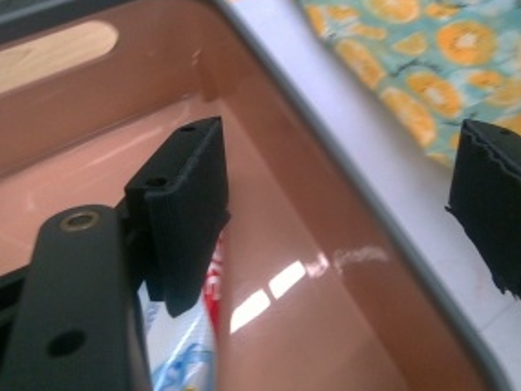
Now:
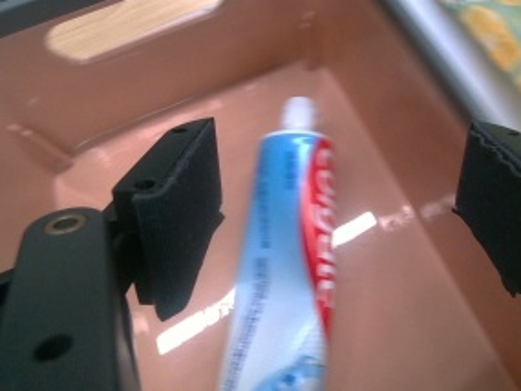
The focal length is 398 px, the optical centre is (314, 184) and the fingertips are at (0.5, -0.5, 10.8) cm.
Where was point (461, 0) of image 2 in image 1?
[334, 36]
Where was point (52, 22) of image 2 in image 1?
out of view
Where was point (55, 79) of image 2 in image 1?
out of view
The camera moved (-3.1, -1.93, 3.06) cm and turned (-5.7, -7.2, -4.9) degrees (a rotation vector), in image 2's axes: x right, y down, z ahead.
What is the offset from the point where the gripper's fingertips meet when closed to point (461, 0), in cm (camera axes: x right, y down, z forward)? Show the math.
In image 1: (334, 36)
Lens distortion: small
Without the rotation = (334, 36) rotated by (5.7, 7.2, 4.9) degrees = (402, -9)
Disparity in x = 402 − 461 = -59 px
Pixels from centre = 402 − 314 = 88 px
Depth = (focal length × move right − pixels from centre × move ahead) ÷ disparity = (398 × (-3.1) − 88 × 3.06) ÷ (-59) = (-1233.8 − 269.28) ÷ (-59) = -1503.08 ÷ (-59) = 25.5 cm
Right of the camera ≈ 9.5 cm
Down from the camera ≈ -11.9 cm
From the fingertips = (right, down, depth) − fingertips = (9.5, -11.9, 25.5) − (0.5, -0.5, 10.8) = (9.0, -11.4, 14.7) cm
Between the fingers? no
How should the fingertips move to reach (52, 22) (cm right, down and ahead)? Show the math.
In image 1: out of view, so can't triangulate
Depth by eye ≈ 17.5 cm
Right of the camera ≈ -11.7 cm
Down from the camera ≈ -7.2 cm
From the fingertips = (right, down, depth) − fingertips = (-11.7, -7.2, 17.5) − (0.5, -0.5, 10.8) = (-12.2, -6.7, 6.7) cm
Between the fingers? no
